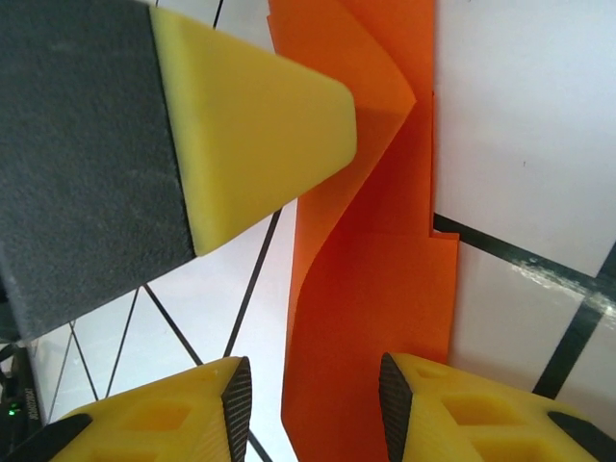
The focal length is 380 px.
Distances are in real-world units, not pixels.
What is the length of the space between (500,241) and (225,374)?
0.068 m

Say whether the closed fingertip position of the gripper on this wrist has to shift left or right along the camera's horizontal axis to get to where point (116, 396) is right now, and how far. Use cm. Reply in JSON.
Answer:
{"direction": "left", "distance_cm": 3.8}

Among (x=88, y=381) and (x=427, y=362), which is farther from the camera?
(x=88, y=381)

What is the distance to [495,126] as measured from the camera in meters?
0.092

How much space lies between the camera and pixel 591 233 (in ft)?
0.249

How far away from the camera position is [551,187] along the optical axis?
82 mm

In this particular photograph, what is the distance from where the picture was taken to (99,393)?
25.9cm

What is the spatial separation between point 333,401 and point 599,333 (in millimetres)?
70

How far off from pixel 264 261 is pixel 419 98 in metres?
0.081

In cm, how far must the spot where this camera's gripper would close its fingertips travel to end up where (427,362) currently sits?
2.7

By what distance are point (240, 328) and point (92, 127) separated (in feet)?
0.379

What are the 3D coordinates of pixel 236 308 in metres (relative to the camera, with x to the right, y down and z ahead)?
(-0.030, 0.031, 0.158)

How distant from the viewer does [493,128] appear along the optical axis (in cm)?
9.2

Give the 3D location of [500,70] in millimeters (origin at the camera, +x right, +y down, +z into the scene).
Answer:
(47, -40, 93)

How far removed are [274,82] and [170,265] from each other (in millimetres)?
34

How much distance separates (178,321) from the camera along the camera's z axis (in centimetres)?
19.1

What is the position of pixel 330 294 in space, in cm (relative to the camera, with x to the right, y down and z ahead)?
(0.7, 1.8, 11.6)

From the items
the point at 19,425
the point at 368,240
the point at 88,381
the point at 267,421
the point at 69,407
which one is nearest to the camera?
the point at 368,240

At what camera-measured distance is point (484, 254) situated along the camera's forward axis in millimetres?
90

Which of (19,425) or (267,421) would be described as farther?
(19,425)

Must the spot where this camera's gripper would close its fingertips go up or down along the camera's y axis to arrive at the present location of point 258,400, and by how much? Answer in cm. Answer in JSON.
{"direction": "down", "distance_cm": 2.8}

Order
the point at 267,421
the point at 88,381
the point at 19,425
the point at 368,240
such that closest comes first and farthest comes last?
the point at 368,240 → the point at 267,421 → the point at 88,381 → the point at 19,425

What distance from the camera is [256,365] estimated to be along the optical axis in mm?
145

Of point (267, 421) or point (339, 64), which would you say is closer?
point (339, 64)

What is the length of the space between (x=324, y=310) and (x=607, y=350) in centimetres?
6.8

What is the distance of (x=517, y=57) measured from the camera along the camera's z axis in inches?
3.54

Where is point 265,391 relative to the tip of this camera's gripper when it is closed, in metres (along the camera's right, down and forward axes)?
(-0.018, 0.023, 0.047)
